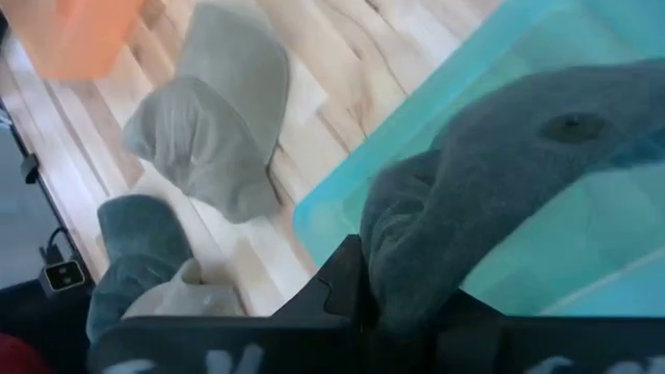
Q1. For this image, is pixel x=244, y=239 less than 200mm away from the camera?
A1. no

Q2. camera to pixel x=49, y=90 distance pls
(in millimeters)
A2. roughly 539mm

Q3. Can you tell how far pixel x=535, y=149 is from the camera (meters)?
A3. roughly 0.07m

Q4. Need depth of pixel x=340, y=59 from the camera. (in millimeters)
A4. roughly 307mm

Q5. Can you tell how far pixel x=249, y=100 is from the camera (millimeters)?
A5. roughly 324mm

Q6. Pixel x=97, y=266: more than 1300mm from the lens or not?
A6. no

